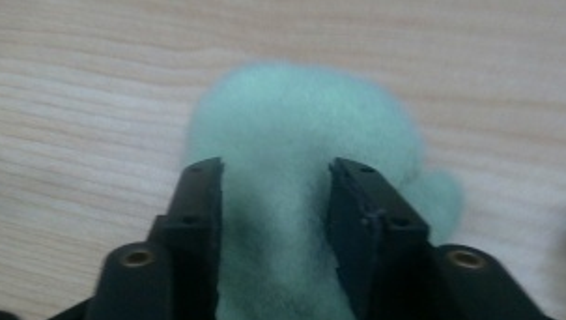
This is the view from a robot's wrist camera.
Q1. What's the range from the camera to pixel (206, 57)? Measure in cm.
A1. 16.3

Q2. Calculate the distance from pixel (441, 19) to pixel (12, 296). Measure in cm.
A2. 18.3

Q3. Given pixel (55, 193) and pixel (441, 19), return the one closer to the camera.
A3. pixel (55, 193)

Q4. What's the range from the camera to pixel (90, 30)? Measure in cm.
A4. 17.2

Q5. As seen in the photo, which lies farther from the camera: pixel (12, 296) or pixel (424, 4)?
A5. pixel (424, 4)

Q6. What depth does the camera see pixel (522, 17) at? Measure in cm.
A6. 16.9

